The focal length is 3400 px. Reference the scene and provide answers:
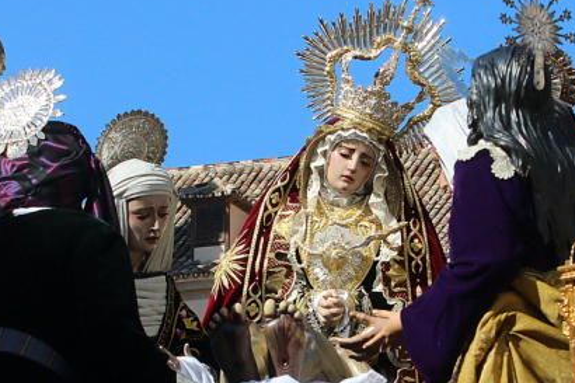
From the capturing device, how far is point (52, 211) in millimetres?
14522

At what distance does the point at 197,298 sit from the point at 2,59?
991 cm

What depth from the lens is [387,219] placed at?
15732mm

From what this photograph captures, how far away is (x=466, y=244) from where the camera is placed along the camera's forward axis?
46.5 feet

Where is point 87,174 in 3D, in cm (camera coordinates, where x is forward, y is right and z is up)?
(1496, -88, 7)

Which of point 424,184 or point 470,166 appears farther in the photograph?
point 424,184

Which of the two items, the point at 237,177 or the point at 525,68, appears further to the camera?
the point at 237,177

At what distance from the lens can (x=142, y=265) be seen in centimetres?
1596

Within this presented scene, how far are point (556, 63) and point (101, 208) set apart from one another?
2.11 meters

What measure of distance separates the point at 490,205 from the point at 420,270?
1598 mm

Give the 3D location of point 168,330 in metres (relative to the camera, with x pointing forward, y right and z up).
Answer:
(15.45, -0.54, -0.63)

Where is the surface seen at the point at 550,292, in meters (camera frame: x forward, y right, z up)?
(14.08, 1.09, -0.42)

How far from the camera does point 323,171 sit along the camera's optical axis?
1582 cm

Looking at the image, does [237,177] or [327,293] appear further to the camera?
[237,177]

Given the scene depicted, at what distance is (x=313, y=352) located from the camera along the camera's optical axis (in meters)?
15.3

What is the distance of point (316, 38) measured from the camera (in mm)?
15911

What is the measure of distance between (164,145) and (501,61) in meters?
2.31

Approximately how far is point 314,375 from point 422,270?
0.85 m

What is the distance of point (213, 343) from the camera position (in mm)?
15743

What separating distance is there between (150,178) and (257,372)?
111cm

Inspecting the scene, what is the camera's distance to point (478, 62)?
14.6 m
